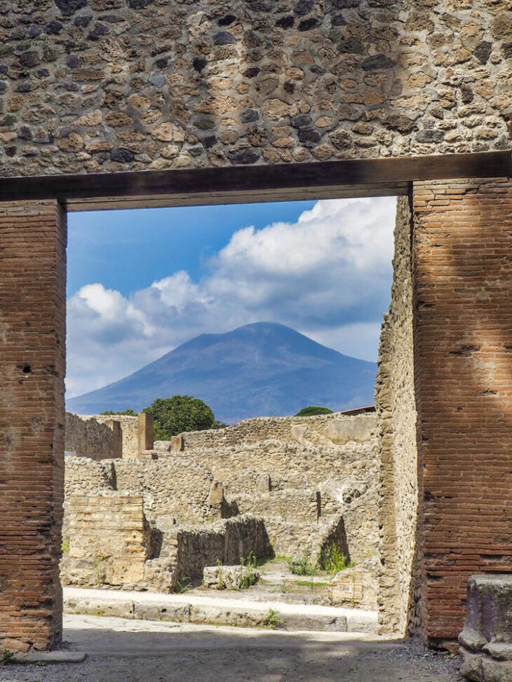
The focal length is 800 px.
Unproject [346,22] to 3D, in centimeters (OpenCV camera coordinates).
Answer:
(81, -286, 721)

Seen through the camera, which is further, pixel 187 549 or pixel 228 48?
pixel 187 549

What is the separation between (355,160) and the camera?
702cm

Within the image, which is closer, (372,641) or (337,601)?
(372,641)

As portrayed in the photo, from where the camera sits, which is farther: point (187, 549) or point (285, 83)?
point (187, 549)

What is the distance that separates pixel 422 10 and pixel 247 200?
2282mm

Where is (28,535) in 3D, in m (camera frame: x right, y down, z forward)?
(-1.89, 1.61, 6.68)

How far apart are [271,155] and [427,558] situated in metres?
3.65

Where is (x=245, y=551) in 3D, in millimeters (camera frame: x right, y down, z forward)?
(-229, 4423, 16922)

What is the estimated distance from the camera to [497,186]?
269 inches

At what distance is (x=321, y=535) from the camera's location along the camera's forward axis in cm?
1681

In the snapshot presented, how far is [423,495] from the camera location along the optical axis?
6.42 metres

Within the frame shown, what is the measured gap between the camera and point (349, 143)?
23.1 feet

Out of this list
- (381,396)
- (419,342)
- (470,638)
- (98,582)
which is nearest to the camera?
(470,638)

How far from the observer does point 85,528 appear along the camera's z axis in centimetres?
1329

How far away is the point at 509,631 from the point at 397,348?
5.18m

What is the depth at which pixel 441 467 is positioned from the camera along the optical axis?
646 cm

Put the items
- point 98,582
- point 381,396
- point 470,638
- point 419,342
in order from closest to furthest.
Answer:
point 470,638 < point 419,342 < point 381,396 < point 98,582

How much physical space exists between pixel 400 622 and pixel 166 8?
278 inches

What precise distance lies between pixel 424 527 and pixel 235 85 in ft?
13.7

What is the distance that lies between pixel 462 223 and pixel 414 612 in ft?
12.2

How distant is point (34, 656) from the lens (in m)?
6.45

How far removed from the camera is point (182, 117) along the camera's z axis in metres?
7.21
